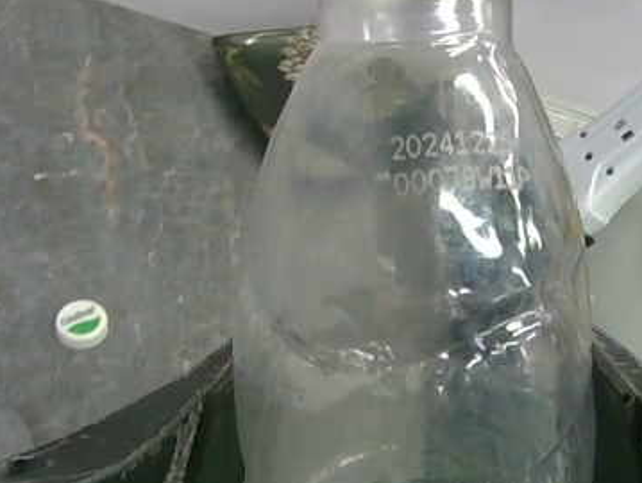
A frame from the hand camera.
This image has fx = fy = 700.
Which is the far one, the spot at [276, 310] or the spot at [224, 321]? Reply in plain English.
Answer:
Comparing the spot at [224, 321] and the spot at [276, 310], the more distant object is the spot at [224, 321].
Out of the spot at [567, 140] and the spot at [136, 220], which is closer in? Reply in plain English.
Answer:
Looking at the spot at [567, 140] and the spot at [136, 220], what sits nearer the lens is the spot at [567, 140].
The spot at [551, 15] is it farther from camera than the spot at [428, 4]? Answer yes or no.
Answer:
yes
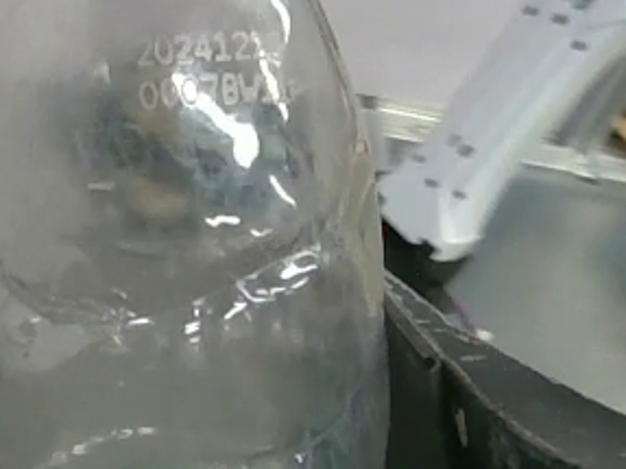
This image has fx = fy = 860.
Which is the far one, the spot at [483, 164] or the spot at [611, 184]? Reply in plain English.
Answer:
Comparing the spot at [611, 184] and the spot at [483, 164], the more distant object is the spot at [611, 184].
Out of the spot at [430, 260] and the spot at [515, 465], which is closer in? Reply in plain English.
Answer:
Looking at the spot at [430, 260] and the spot at [515, 465], what sits nearer the lens is the spot at [515, 465].
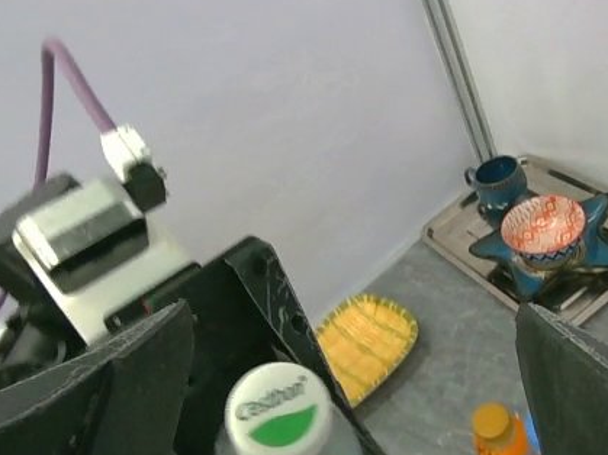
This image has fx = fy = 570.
Which is the far one, the spot at [408, 131] or the spot at [229, 339]? Reply in plain English.
Answer:
Comparing the spot at [229, 339] and the spot at [408, 131], the more distant object is the spot at [408, 131].
Out of the spot at [289, 125] and the spot at [449, 423], which is closer in? Reply in plain English.
Answer:
Looking at the spot at [289, 125] and the spot at [449, 423], what sits nearer the lens is the spot at [449, 423].
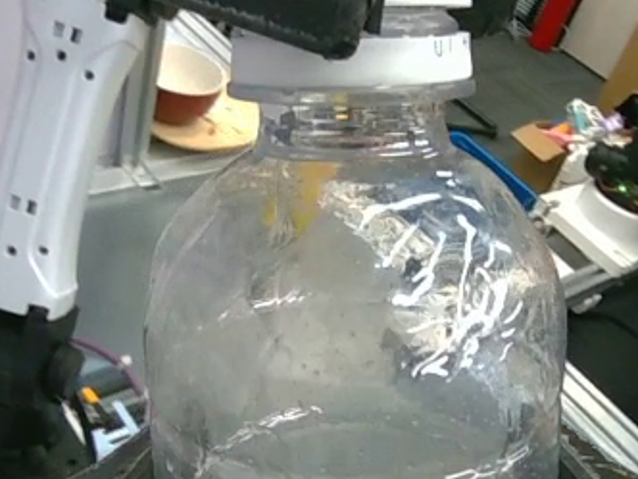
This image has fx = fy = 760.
Which is the far one, the spot at [158, 470] or the spot at [489, 99]? Reply in plain English.
Answer:
Comparing the spot at [489, 99] and the spot at [158, 470], the more distant object is the spot at [489, 99].
Out of the spot at [594, 372] and the spot at [179, 241], which is closer in? Reply in plain English.
Answer:
Looking at the spot at [594, 372] and the spot at [179, 241], what sits nearer the lens is the spot at [179, 241].
